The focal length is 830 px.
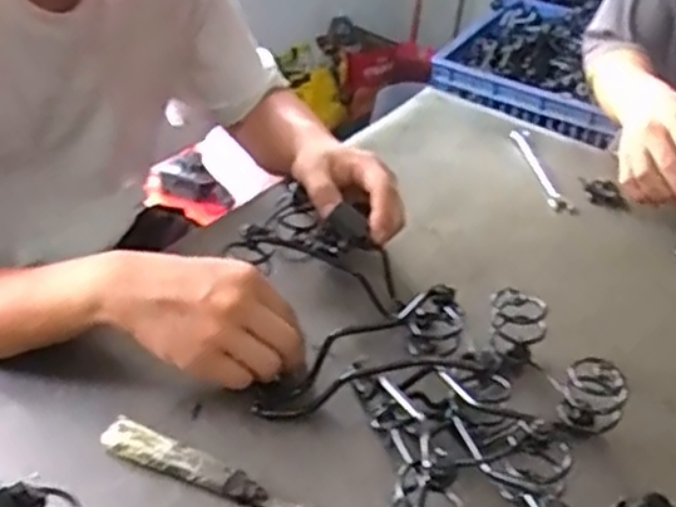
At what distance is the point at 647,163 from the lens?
0.87m

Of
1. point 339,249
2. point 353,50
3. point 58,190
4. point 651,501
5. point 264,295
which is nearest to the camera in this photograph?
point 651,501

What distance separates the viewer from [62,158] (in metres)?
0.93

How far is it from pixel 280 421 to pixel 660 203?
494mm

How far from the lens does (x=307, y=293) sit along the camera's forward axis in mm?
765

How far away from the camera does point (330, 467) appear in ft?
1.94

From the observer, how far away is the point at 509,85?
2111 mm

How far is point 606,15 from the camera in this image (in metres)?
1.14

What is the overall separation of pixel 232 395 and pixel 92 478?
11.9 cm

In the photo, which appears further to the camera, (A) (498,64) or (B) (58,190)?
(A) (498,64)

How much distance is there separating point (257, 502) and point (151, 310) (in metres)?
0.15

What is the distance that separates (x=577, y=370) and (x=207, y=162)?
0.95 meters

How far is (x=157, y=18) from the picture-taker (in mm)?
880

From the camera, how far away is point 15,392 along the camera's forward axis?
636 mm

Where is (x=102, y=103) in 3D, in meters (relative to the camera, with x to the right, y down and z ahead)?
(-0.258, -0.164, 0.923)

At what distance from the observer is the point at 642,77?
114.4cm

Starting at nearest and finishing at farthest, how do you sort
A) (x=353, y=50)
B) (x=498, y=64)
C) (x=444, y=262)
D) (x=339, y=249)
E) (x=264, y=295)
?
(x=264, y=295), (x=339, y=249), (x=444, y=262), (x=498, y=64), (x=353, y=50)

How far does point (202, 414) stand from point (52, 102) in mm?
411

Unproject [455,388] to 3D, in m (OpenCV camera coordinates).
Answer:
(0.088, 0.101, 0.620)

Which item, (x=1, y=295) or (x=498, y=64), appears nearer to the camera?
(x=1, y=295)

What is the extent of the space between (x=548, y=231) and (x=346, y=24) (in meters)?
2.08

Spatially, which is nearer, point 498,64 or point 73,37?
point 73,37

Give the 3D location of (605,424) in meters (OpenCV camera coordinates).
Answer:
(0.197, 0.126, 0.605)
